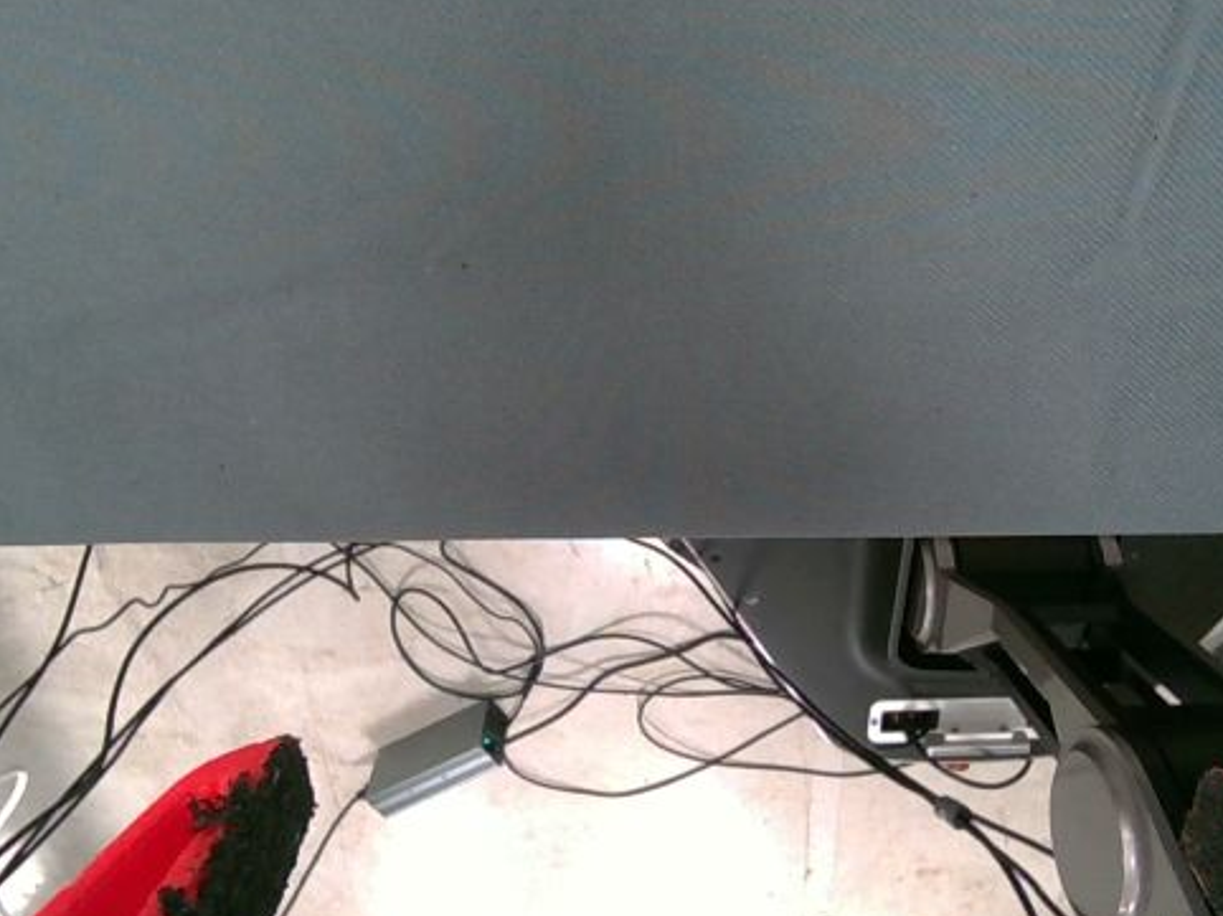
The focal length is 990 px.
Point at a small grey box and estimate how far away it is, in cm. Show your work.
Location: (460, 747)
Edge pixels: (367, 790), (507, 724)
Size in pixels = sqrt((507 - 367)^2 + (790 - 724)^2) = 155 px
True size ≈ 22.9 cm
Distance = focal length * true size / size in pixels = 990 * 22.9 / 155 = 146.3 cm
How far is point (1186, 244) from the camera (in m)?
0.191
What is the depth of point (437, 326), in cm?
19.8
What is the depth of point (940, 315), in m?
0.199
